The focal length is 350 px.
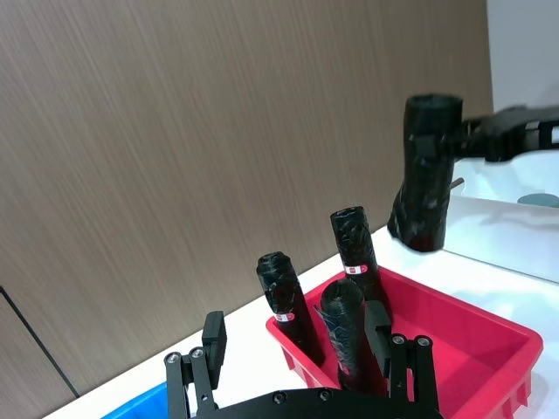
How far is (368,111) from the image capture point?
65.5 cm

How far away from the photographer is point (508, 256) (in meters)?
0.475

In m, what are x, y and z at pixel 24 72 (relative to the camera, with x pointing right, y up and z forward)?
(-0.313, 0.163, 0.417)

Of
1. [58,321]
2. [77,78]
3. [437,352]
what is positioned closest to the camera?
[437,352]

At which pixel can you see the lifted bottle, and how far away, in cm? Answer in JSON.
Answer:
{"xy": [425, 173], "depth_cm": 31.0}

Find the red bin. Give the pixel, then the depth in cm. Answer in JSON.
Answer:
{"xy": [455, 332], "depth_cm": 38.6}

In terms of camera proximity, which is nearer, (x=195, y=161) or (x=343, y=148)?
(x=195, y=161)

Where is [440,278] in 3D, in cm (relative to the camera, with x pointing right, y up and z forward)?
(24.5, -11.3, 52.4)

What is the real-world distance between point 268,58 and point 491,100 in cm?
57.2

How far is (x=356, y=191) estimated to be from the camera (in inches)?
26.72

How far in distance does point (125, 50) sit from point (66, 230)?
25.8 cm

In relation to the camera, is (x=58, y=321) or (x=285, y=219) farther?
(x=285, y=219)

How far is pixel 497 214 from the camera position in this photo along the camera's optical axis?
460 mm

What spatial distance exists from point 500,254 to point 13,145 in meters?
0.665

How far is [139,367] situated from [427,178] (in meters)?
0.507

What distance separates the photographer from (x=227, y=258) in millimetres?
582

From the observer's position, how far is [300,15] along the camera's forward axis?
21.99 inches

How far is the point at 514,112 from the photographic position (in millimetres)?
282

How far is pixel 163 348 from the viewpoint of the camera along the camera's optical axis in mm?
560
